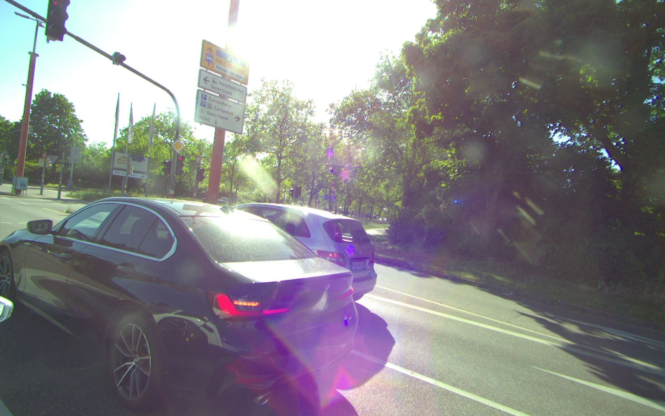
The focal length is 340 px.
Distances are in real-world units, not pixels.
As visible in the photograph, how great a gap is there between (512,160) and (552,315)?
228 inches

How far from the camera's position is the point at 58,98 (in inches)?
2157

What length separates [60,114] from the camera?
53.4 m

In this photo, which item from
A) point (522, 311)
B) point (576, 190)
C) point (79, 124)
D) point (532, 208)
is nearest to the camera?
point (522, 311)

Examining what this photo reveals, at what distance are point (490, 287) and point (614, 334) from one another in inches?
147

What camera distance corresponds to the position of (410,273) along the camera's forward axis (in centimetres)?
1184

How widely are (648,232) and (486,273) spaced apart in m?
7.37

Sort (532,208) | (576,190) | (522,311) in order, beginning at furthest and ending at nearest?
(532,208) > (576,190) > (522,311)

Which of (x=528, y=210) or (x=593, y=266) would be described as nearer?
(x=593, y=266)

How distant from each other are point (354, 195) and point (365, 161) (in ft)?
10.6

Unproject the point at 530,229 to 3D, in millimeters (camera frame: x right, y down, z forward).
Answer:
(7615, 455, 13237)

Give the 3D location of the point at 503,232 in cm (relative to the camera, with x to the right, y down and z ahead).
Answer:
(684, 58, 1383)

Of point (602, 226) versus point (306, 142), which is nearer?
point (602, 226)

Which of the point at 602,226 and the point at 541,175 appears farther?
the point at 541,175

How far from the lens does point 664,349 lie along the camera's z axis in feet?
20.1

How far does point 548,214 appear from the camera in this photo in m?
14.1

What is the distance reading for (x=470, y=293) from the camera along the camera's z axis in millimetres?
9319

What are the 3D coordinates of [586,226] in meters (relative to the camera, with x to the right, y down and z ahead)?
(9.44, 0.34, 12.77)

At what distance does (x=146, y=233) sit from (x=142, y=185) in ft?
254

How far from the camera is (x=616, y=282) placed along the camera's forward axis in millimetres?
10530

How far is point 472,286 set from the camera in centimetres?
1069

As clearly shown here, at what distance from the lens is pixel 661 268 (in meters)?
10.3

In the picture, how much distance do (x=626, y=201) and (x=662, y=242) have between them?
2.44 m
